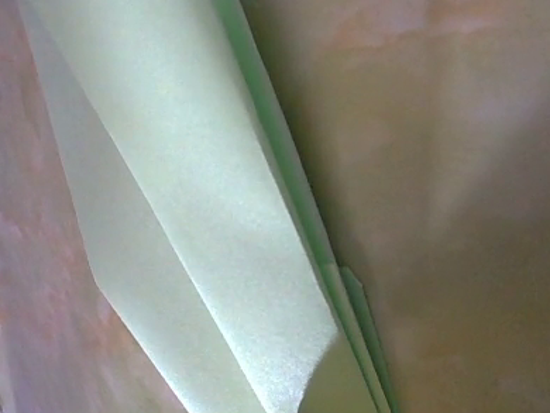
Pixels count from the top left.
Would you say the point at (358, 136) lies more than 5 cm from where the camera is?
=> Yes.
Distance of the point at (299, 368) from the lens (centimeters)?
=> The estimated depth of the point at (299, 368) from the camera is 8.4 cm.
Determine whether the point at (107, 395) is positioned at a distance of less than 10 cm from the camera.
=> No.
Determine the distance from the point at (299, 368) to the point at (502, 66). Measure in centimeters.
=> The distance from the point at (299, 368) to the point at (502, 66) is 5.3 cm.
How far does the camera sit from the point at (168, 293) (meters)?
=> The z-distance from the camera to the point at (168, 293) is 0.115 m.
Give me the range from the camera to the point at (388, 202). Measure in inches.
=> The point at (388, 202) appears at a camera distance of 2.6 in.
